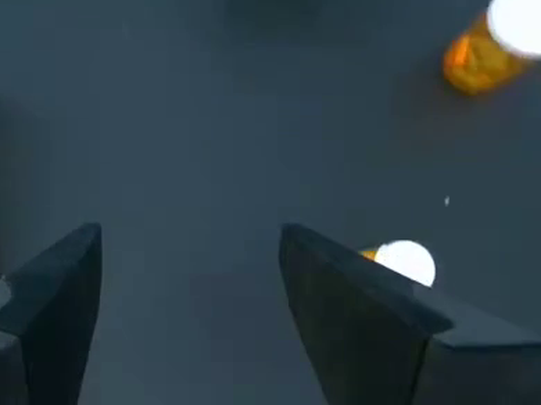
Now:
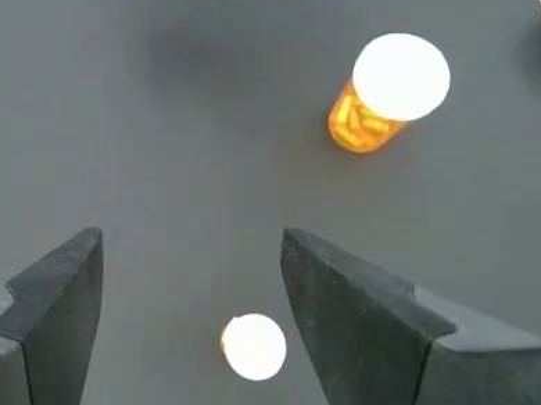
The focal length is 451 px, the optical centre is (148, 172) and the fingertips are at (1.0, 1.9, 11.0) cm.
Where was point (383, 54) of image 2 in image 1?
out of view
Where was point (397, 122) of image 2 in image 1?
[521, 62]
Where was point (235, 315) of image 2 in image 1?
[382, 243]
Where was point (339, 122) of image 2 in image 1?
[455, 64]
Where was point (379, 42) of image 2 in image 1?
out of view
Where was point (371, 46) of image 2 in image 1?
out of view
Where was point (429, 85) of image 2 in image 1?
out of view
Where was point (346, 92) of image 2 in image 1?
[466, 34]
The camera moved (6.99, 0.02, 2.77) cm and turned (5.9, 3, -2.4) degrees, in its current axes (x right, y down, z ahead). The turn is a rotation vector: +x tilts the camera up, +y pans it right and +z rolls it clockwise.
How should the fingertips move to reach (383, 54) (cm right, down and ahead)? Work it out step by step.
Same point in image 1: out of view, so can't triangulate
Estimated depth ≈ 23.9 cm
Right of the camera ≈ 12.6 cm
Down from the camera ≈ -6.3 cm
From the fingertips = (right, down, depth) − fingertips = (12.6, -6.3, 23.9) − (1.0, 1.9, 11.0) = (11.6, -8.2, 12.9) cm
Between the fingers? no
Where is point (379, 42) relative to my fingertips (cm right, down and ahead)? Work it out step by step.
Same point in image 1: out of view, so can't triangulate
Estimated depth ≈ 24.3 cm
Right of the camera ≈ 12.6 cm
Down from the camera ≈ -7.1 cm
From the fingertips = (right, down, depth) − fingertips = (12.6, -7.1, 24.3) − (1.0, 1.9, 11.0) = (11.6, -9.0, 13.3) cm
Between the fingers? no
